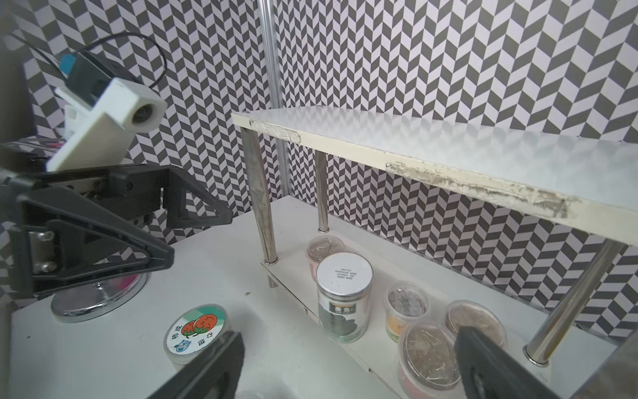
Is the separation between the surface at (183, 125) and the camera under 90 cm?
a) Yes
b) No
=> a
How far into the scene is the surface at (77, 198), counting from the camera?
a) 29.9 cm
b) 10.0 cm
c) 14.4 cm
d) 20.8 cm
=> c
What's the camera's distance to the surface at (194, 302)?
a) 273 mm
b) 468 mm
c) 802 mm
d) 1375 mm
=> b
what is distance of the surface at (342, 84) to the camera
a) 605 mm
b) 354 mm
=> a
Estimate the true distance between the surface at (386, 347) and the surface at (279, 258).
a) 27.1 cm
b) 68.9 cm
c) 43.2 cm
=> a
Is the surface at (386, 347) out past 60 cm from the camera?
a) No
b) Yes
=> a
